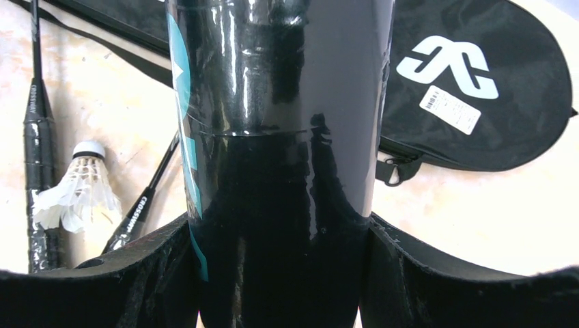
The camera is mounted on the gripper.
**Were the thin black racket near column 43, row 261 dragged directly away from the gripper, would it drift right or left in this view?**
left

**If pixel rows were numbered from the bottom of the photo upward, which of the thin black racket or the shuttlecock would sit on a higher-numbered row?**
the shuttlecock

